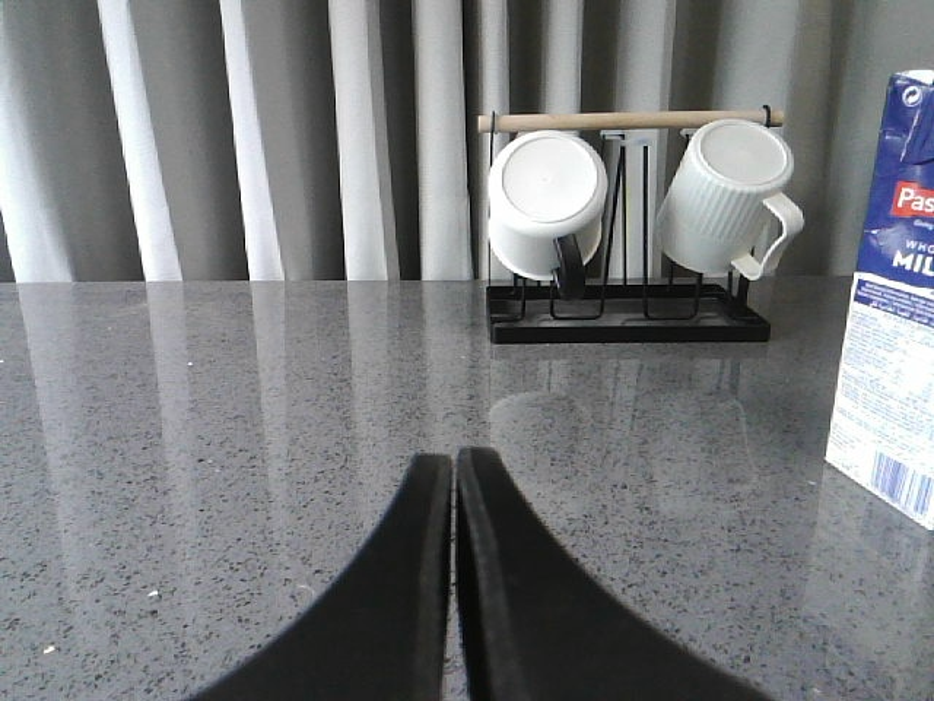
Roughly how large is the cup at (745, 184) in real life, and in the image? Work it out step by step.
Actual size ≈ 11.3 cm
Opposite edges: (706, 272), (770, 130)
Size in pixels = sqrt((770 - 706)^2 + (272 - 130)^2) = 156 px
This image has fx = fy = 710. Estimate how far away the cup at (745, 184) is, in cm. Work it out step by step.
Distance from the camera = focal length * actual size / size in pixels = 710 * 11.3 / 156 = 51.4 cm
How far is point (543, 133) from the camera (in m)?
0.519
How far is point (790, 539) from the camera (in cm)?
32.5
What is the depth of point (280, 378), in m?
0.513
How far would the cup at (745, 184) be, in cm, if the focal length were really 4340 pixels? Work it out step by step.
Distance from the camera = focal length * actual size / size in pixels = 4340 * 11.3 / 156 = 314.4 cm
